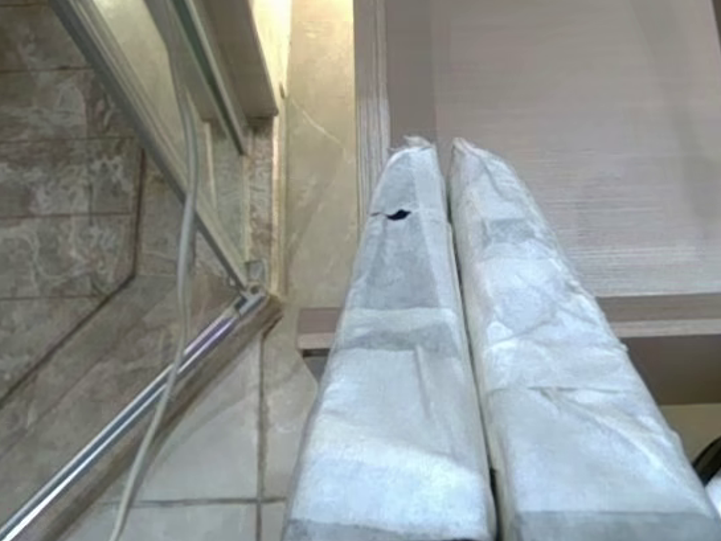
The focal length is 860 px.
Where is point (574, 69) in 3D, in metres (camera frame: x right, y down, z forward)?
(0.144, -0.136, 0.579)

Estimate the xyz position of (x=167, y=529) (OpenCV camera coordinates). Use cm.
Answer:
(-16.5, 21.9, 73.4)

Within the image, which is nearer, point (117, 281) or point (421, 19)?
point (421, 19)

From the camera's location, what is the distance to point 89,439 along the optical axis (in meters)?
0.730

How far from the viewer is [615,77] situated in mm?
576

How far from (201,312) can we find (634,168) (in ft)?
1.289

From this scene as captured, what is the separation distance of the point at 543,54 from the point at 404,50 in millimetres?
96

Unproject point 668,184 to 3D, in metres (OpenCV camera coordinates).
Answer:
(0.199, -0.055, 0.556)

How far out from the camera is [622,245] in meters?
0.546

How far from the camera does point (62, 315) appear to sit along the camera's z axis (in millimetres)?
769

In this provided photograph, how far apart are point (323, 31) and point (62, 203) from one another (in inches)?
12.39

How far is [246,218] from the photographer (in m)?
0.788

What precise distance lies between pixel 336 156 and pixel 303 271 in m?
0.121

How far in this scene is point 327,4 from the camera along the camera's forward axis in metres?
0.888

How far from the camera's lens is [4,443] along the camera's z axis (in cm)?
73.6

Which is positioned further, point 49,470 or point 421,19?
point 49,470

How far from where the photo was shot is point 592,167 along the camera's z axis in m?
0.560

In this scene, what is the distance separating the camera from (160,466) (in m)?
0.748

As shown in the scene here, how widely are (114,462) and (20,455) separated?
81 millimetres

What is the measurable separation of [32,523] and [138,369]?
14.5cm

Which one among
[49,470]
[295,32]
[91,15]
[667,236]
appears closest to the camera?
[91,15]

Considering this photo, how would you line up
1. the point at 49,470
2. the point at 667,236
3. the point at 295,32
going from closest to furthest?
the point at 667,236
the point at 49,470
the point at 295,32

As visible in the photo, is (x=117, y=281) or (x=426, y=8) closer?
(x=426, y=8)
